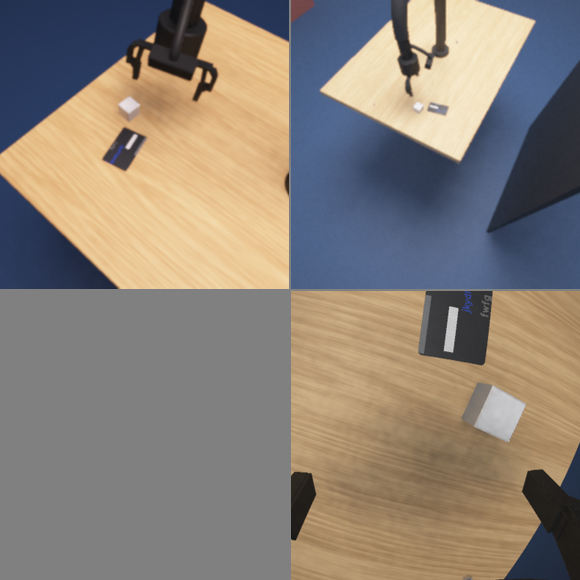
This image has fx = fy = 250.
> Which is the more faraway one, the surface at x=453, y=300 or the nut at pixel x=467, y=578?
The nut at pixel x=467, y=578
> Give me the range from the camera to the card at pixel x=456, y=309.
0.173 meters
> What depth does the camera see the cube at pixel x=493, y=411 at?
0.167 meters
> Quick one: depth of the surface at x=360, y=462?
0.189 meters
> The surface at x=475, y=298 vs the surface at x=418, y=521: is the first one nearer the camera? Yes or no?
Yes
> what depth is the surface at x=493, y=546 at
0.243 meters
